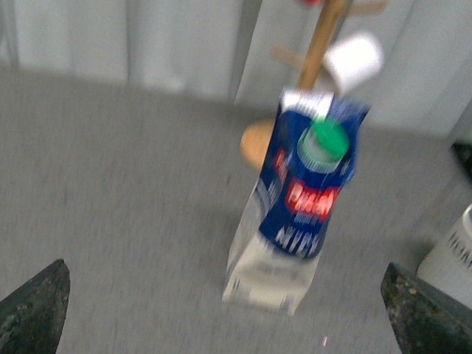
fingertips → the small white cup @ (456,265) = 372 mm
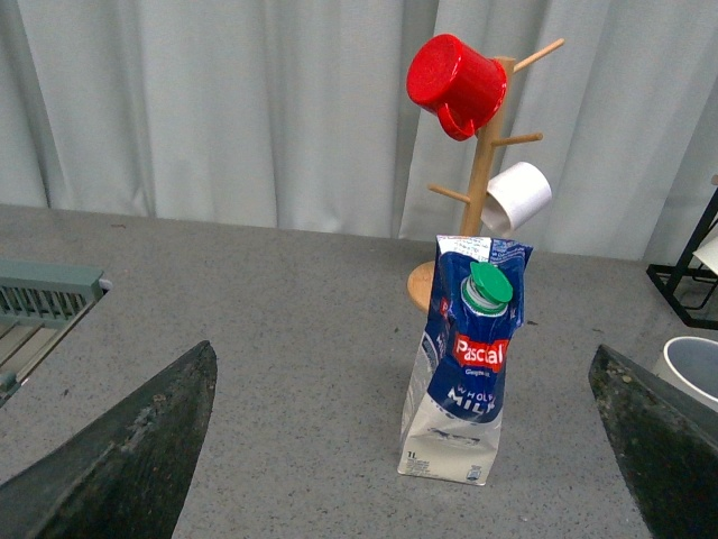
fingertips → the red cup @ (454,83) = 357 mm
